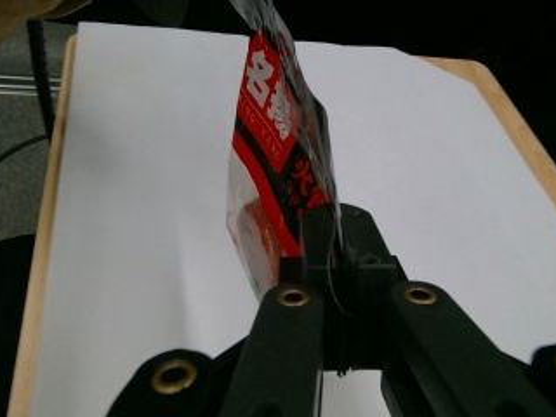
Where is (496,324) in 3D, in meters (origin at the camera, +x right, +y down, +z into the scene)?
(0.192, 0.102, 0.320)

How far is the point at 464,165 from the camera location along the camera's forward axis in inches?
16.64

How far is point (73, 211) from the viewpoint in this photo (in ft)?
0.995

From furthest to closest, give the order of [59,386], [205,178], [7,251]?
[7,251] → [205,178] → [59,386]

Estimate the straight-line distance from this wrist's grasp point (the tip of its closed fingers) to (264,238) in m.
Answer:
0.039

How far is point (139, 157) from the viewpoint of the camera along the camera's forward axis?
342mm

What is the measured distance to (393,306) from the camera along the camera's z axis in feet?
0.225

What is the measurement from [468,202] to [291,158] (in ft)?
1.129

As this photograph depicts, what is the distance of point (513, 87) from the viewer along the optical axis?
1.428 metres

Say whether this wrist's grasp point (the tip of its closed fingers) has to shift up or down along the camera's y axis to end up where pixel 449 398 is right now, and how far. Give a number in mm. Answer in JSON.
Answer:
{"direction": "down", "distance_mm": 19}

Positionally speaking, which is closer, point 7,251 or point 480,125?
point 7,251

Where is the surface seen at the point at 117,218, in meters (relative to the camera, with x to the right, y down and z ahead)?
(-0.127, 0.007, 0.307)

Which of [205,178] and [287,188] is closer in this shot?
[287,188]

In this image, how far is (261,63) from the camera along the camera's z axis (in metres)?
0.110

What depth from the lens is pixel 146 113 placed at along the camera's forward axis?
1.214 ft

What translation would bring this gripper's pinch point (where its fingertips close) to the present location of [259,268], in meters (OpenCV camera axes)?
(-0.023, 0.018, 0.046)

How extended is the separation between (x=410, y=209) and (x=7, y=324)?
39.0 cm

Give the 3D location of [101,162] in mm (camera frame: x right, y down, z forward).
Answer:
(-150, -40, 332)

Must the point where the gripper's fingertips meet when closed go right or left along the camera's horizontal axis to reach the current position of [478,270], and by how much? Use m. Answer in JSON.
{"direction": "right", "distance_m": 0.175}

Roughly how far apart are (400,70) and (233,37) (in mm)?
223

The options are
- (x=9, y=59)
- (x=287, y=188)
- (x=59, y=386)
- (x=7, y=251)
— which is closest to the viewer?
(x=287, y=188)

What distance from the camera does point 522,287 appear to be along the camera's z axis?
34.6 cm

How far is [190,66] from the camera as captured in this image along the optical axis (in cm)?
41.8

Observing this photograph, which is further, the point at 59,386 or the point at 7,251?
the point at 7,251

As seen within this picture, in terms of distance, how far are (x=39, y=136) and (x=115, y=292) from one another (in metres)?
1.014

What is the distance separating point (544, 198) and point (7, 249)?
0.592m

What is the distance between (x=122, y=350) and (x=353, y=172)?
25.7cm
